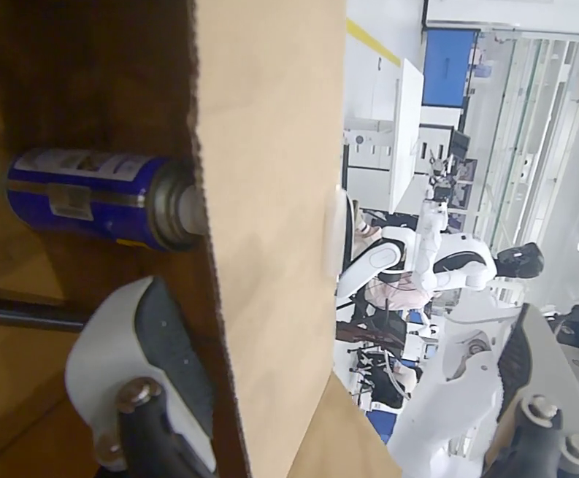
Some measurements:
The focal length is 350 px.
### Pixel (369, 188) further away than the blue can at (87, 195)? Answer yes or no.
Yes.

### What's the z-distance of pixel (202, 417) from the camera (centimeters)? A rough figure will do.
Maybe 9 centimeters.

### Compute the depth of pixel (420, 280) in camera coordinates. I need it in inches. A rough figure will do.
63 inches from the camera.

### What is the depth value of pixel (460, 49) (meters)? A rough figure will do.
Estimated at 5.56 meters.

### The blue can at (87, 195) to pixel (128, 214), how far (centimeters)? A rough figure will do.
roughly 2 centimeters

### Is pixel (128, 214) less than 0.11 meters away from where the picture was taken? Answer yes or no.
No.

